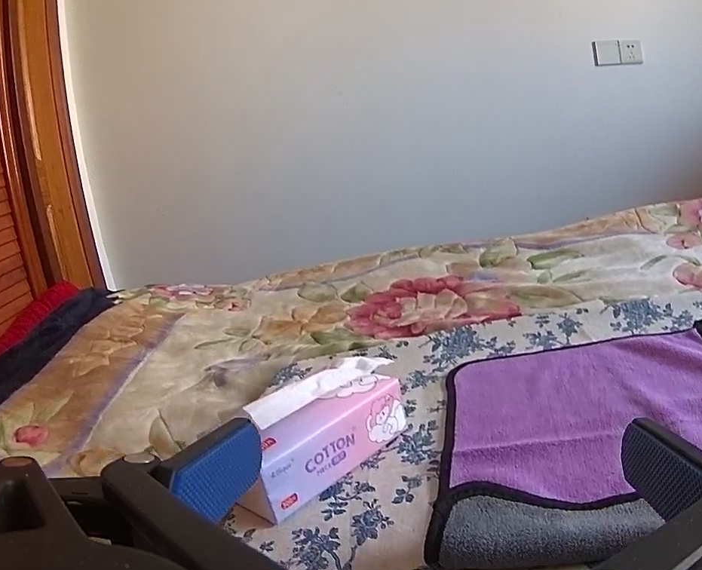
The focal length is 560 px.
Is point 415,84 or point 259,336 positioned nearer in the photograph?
point 259,336

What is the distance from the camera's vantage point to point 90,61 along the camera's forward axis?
178.3 centimetres

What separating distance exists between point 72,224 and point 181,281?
45.8 centimetres

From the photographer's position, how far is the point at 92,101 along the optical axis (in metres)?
1.826

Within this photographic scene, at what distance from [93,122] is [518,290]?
66.61 inches

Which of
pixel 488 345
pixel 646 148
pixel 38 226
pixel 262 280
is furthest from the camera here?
pixel 646 148

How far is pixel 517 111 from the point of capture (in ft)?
5.463

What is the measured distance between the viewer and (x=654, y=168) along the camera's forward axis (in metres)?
1.642

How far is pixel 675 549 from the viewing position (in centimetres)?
6.1

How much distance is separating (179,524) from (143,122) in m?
1.985

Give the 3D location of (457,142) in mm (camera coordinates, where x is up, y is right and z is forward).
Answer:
(455, 329, 1723)

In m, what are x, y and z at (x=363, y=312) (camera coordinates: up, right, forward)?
(-0.043, 0.020, 0.877)

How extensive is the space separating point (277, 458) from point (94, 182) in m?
1.856

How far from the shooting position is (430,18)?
1.618 meters

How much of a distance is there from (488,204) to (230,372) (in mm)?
1255

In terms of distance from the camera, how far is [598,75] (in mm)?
1590

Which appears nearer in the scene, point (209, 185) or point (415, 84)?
point (415, 84)

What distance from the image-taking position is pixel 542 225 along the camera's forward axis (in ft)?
5.751

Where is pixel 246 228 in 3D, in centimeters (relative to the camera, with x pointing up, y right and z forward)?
(19.0, -35.8, 189.6)

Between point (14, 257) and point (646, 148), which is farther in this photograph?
point (646, 148)

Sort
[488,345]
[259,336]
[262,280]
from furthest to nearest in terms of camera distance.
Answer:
[262,280] > [259,336] > [488,345]

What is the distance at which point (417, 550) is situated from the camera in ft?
1.071

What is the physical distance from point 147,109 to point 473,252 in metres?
1.361
